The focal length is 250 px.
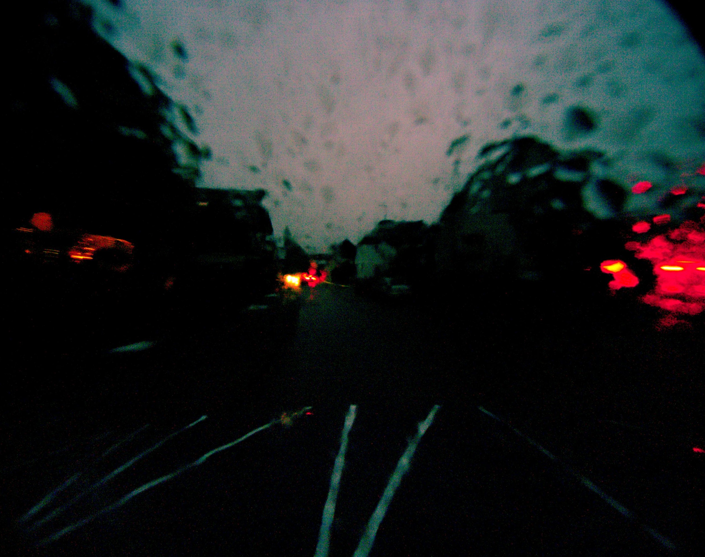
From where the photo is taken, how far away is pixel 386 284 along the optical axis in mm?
13366

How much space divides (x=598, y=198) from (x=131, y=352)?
15402 mm

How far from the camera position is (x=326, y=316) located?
10607 millimetres

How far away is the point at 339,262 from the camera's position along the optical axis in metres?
61.5

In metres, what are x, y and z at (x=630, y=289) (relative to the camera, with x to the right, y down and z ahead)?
(10.38, 0.29, 9.28)

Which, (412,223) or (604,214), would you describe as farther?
(412,223)

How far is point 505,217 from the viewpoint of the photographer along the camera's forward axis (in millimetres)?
14156

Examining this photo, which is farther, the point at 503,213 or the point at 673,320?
the point at 503,213

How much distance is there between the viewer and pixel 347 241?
61344 mm

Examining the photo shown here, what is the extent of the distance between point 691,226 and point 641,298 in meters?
17.3

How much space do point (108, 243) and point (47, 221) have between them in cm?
226

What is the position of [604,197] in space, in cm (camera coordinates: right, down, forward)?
(920, -306, 908)

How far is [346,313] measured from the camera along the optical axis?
1113 cm

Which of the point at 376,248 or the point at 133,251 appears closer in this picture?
the point at 133,251

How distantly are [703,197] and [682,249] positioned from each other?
700 inches

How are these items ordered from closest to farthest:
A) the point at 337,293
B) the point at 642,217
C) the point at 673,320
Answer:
the point at 673,320 → the point at 337,293 → the point at 642,217

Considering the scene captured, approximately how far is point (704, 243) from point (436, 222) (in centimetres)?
1995

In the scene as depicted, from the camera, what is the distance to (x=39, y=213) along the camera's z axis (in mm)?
7050

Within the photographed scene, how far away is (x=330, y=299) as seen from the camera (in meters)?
17.6

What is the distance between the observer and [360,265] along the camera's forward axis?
33671mm

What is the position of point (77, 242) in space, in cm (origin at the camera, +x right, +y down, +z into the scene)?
(-939, -131, 842)

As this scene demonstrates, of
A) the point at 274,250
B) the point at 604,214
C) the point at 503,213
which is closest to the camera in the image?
the point at 604,214

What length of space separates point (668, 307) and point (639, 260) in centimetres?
2583
